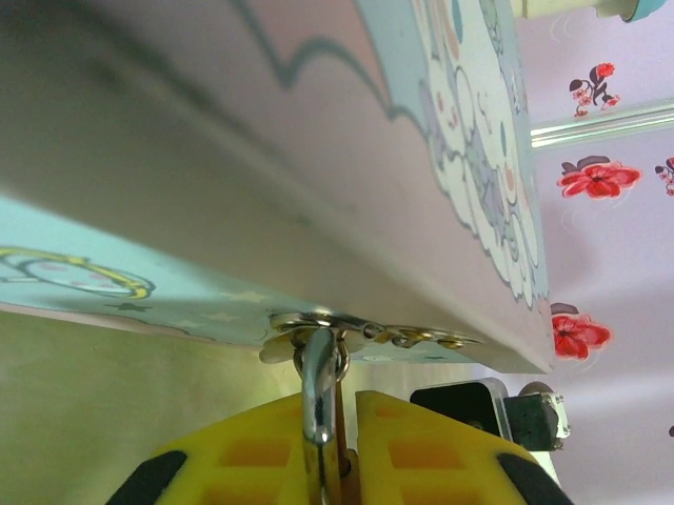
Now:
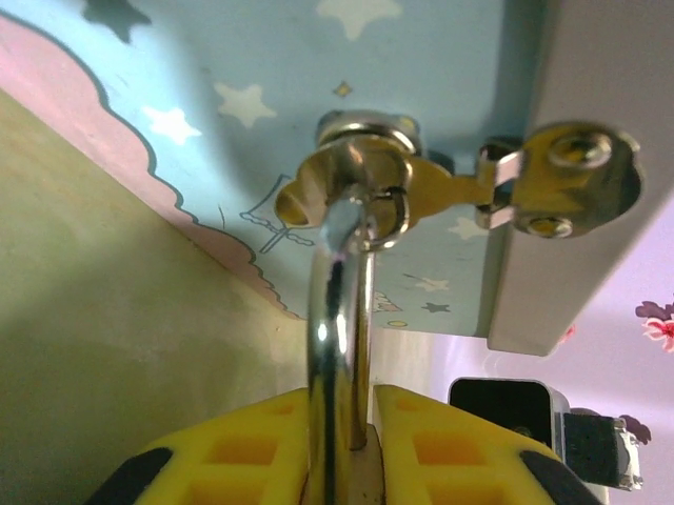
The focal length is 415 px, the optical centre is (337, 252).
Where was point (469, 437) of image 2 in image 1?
on the gripper
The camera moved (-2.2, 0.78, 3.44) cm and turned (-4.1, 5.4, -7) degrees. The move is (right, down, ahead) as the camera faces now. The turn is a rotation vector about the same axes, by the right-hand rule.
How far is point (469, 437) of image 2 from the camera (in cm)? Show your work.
In image 1: it moves with the camera, so can't triangulate
Estimated depth ≈ 6.9 cm
